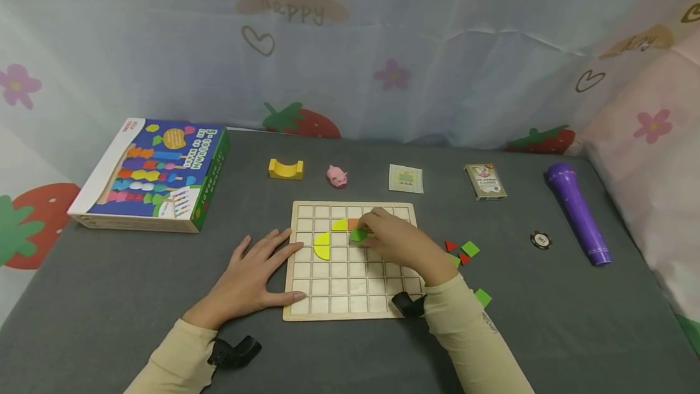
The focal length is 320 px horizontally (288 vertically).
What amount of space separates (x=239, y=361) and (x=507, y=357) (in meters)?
0.328

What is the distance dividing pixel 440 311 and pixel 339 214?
25.9cm

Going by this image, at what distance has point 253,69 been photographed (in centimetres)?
55.9

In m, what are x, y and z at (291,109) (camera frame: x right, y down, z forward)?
(-0.116, -0.194, 0.639)

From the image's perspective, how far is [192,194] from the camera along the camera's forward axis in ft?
1.696

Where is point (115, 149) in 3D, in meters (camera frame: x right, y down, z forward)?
(-0.392, -0.089, 0.551)

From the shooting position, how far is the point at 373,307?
494 mm

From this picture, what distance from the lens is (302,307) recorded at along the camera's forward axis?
48.3cm

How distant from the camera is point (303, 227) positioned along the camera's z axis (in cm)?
55.8

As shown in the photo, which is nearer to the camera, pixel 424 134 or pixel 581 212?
pixel 581 212

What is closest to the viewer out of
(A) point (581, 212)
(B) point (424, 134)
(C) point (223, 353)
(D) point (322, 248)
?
(C) point (223, 353)

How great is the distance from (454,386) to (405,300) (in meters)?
0.141

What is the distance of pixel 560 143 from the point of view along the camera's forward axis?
2.355ft

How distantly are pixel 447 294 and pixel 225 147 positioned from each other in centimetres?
48.9

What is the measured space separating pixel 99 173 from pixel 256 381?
0.424m

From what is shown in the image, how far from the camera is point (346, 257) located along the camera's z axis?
53.4 cm

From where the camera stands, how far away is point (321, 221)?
569 millimetres

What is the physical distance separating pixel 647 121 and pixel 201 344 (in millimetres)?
853

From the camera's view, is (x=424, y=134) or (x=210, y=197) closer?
(x=210, y=197)

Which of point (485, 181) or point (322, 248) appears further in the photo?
point (485, 181)

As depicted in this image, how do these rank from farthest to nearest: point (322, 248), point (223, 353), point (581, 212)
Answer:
point (581, 212), point (322, 248), point (223, 353)

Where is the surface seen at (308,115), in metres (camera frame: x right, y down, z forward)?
(-0.084, -0.185, 0.650)

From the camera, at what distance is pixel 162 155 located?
0.555 meters
